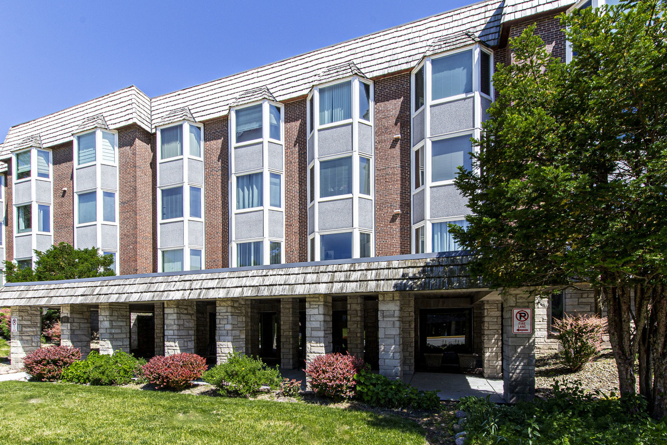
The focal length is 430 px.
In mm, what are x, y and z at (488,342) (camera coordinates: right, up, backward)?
(4625, -3561, -13058)

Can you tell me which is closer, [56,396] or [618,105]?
[618,105]

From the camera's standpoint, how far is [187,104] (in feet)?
71.4

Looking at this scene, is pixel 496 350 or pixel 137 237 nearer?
pixel 496 350

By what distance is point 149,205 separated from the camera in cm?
2195

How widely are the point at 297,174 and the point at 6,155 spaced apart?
65.5 feet

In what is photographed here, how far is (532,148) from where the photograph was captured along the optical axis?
273 inches

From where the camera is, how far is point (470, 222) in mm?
8037

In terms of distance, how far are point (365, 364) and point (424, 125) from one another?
9013 mm

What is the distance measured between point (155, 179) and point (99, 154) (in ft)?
10.3

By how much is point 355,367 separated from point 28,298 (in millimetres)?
11586

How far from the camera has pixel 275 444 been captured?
7.24 meters

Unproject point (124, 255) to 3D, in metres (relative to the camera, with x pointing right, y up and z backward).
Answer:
(-10.44, -1.61, -21.78)

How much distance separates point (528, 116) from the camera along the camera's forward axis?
264 inches

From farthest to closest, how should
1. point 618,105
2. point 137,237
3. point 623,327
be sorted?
point 137,237, point 623,327, point 618,105

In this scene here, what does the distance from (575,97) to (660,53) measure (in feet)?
3.90

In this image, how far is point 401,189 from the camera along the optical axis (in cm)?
1681

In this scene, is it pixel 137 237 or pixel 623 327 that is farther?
pixel 137 237

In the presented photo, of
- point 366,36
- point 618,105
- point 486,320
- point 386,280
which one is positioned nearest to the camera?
point 618,105

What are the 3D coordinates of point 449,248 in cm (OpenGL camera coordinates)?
(397, -88, -1480)

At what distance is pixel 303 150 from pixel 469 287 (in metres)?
11.4

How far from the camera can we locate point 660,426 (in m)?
6.41

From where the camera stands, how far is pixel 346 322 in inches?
671
